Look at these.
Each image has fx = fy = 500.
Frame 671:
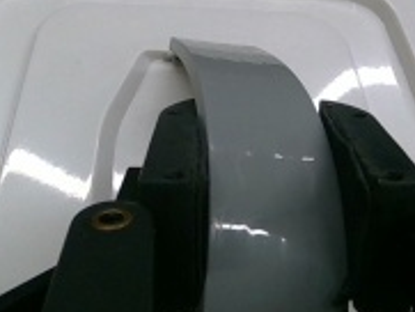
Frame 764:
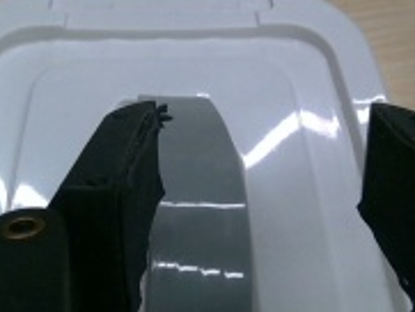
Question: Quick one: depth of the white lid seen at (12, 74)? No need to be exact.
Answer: about 198mm

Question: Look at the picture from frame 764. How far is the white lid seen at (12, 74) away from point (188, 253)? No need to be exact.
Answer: about 134mm

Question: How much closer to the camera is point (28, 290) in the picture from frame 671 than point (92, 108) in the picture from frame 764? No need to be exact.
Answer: 120mm

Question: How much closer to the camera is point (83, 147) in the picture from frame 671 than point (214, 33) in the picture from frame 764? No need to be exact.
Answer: 60mm

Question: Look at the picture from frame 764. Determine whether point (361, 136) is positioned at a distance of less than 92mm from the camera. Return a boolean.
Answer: false

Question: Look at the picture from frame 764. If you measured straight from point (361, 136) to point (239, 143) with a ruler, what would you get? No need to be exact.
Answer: about 45mm

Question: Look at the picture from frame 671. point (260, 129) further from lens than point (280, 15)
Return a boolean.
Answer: false

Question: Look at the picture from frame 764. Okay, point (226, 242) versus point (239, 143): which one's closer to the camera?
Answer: point (226, 242)

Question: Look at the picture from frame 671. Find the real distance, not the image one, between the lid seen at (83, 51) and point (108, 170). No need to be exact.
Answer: about 50mm

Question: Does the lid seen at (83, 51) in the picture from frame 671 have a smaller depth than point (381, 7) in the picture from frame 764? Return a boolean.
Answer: true

